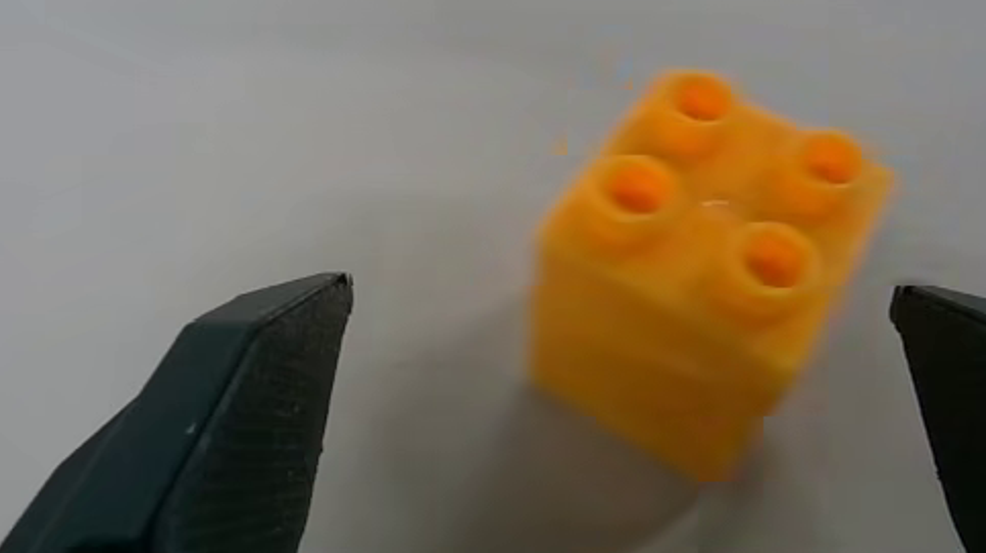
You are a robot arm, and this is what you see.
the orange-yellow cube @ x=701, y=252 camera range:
9.3 cm
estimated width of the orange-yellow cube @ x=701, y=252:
3.3 cm
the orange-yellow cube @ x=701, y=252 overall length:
4.8 cm
